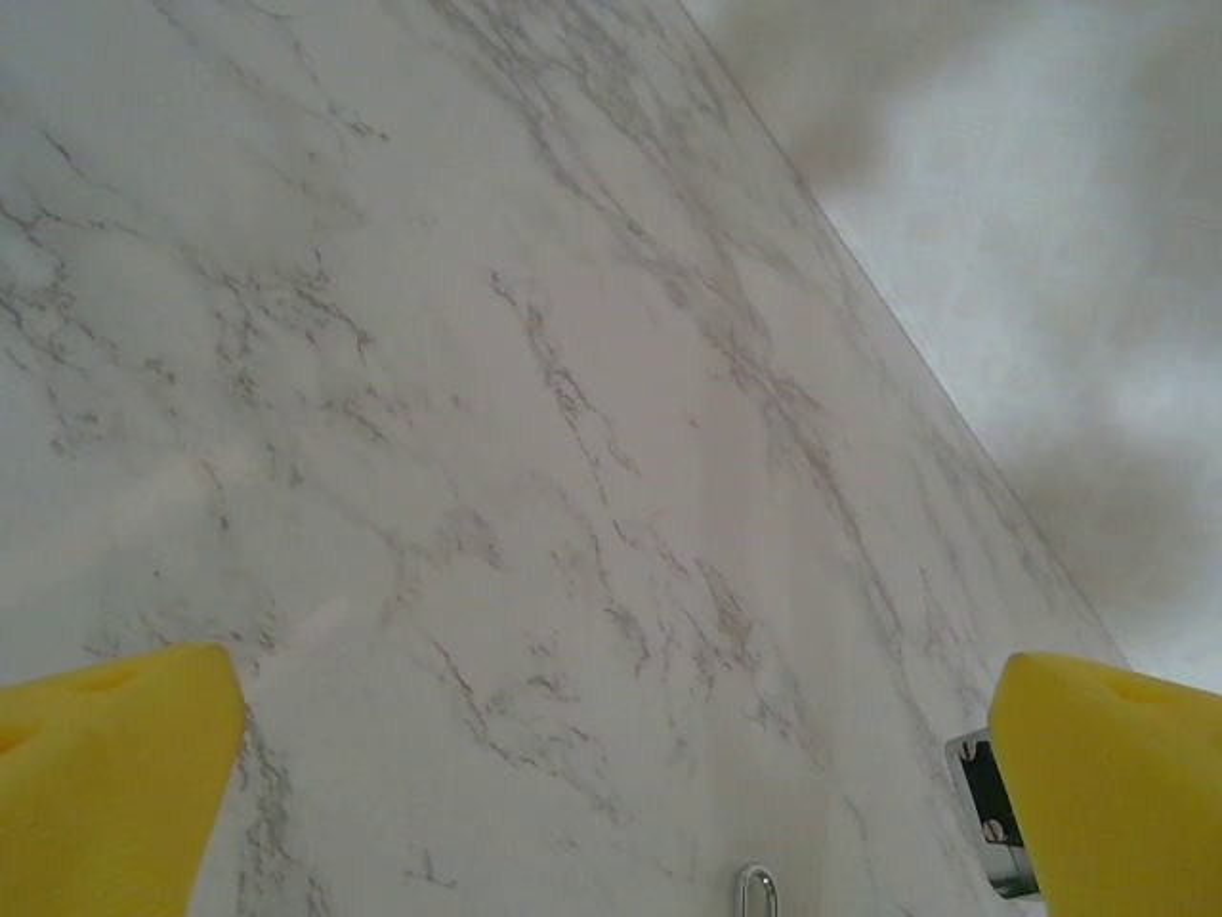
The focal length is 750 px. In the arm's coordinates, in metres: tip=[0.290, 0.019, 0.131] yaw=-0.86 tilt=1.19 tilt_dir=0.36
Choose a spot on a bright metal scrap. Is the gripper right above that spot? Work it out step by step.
Bright metal scrap: at (757, 889)
Where the gripper would land: (275, 781)
Error right in the picture ≈ 0.169 m
Error up in the picture ≈ -0.017 m
Picture right, in the arm's axes = (cos(yaw), sin(yaw)) = (cos(-0.86), sin(-0.86)) = (0.652, -0.758)
Picture up, in the arm's axes = (-sin(yaw), cos(yaw)) = (0.758, 0.652)
Move = error right · picture right + error up · picture up = 0.169 · (0.652, -0.758) + (-0.017) · (0.758, 0.652) = (0.097, -0.139) m
Target = tip + move = (0.290, 0.019) + (0.097, -0.139) = (0.387, -0.120) m
Length of the move = √(0.097² + (-0.139)²) = 0.169 m
Lined up (within 0.02 m)? 0.169 ≥ 0.02, so no
